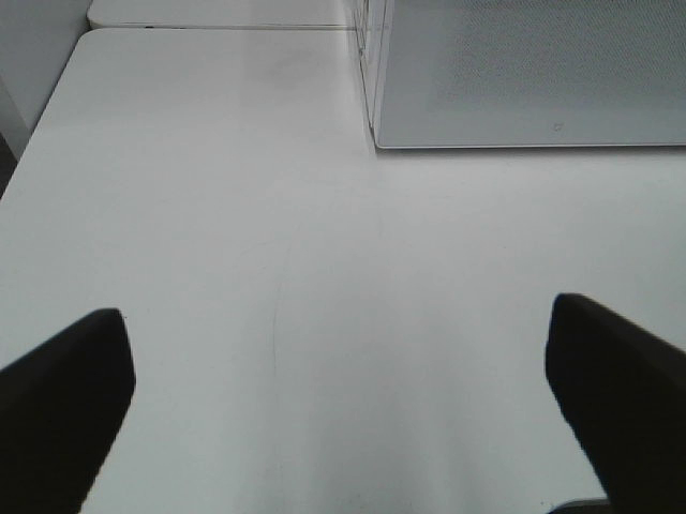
What three-part shift, in the hand's frame, reaches the microwave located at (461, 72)? Reply in plain English.

114 mm to the right, 39 mm up and 396 mm forward in the hand's frame.

